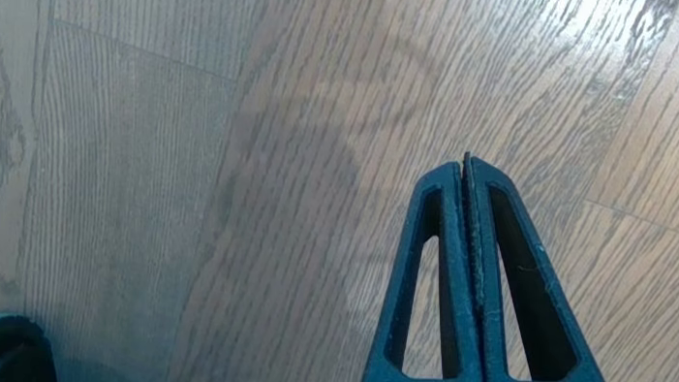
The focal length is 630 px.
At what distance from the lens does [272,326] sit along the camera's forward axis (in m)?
0.489

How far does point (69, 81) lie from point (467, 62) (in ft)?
0.889

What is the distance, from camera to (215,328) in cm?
49.8

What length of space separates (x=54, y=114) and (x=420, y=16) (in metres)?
0.263

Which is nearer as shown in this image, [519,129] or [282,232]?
[519,129]

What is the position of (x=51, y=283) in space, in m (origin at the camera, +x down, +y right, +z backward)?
(0.072, -0.221, -0.507)

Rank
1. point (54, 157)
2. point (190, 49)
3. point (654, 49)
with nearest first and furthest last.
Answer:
point (654, 49) → point (190, 49) → point (54, 157)

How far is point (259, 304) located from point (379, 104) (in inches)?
7.15

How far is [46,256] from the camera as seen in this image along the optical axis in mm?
500

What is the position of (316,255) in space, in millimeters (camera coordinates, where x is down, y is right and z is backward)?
(48, -16, -463)

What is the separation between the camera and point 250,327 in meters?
0.492

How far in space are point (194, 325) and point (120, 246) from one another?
82 mm

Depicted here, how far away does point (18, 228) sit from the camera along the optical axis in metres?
0.495

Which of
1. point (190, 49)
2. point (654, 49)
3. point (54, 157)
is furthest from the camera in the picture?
point (54, 157)

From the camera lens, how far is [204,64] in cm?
43.0

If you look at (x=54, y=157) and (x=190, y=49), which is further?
(x=54, y=157)

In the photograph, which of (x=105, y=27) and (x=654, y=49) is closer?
(x=654, y=49)

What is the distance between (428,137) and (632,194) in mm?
148

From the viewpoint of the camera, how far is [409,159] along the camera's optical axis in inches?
16.85

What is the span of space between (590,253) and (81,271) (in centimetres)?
38.3

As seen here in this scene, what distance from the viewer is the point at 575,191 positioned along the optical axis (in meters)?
0.417

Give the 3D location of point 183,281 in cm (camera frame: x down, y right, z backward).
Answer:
(7.0, -11.7, -48.8)

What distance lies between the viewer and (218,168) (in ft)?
1.486
